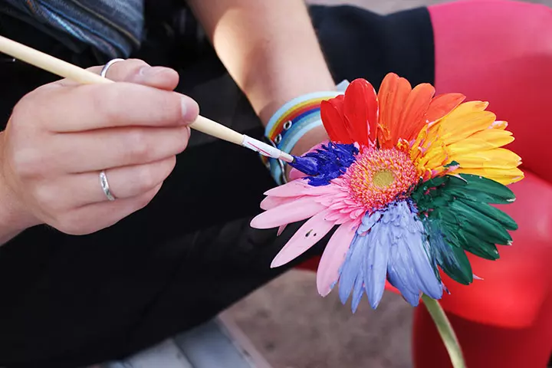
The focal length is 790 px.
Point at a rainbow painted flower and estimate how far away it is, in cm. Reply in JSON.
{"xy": [398, 191], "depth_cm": 31.5}
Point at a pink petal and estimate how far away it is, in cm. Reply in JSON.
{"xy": [287, 213], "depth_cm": 31.3}
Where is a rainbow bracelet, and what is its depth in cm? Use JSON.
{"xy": [294, 126], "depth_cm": 39.7}
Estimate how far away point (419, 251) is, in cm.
29.2
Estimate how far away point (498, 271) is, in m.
0.442
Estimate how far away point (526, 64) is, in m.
0.475
